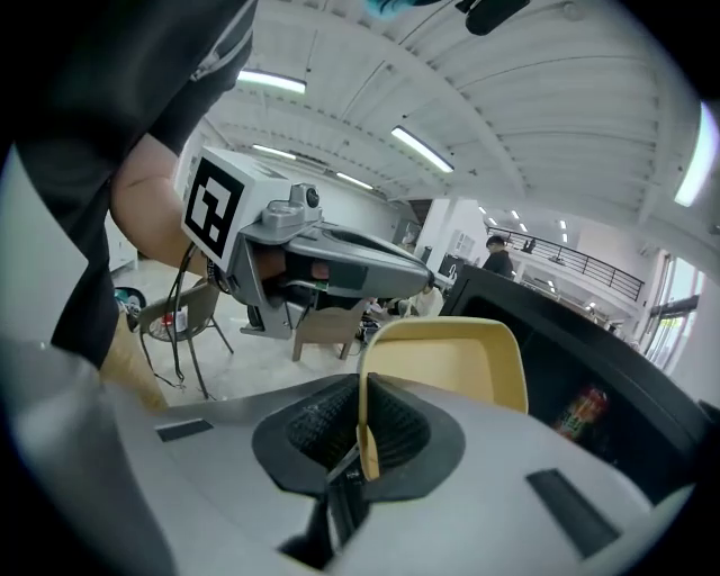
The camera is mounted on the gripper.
The estimated depth of the spot at x=304, y=136 from the camera is 4.12 meters.
The Euclidean distance from the spot at x=284, y=342 to the spot at x=496, y=177 measures 4.83 meters.
The spot at x=375, y=146 lies at a distance from the spot at x=304, y=136 of about 2.37 meters.
The range from the camera to the spot at x=496, y=177 is 2.77 meters.
From the spot at x=240, y=369 to the spot at x=483, y=145 it is 4.47 meters.
Of the spot at x=483, y=145 and the spot at x=284, y=342, the one with the larger depth is the spot at x=483, y=145.
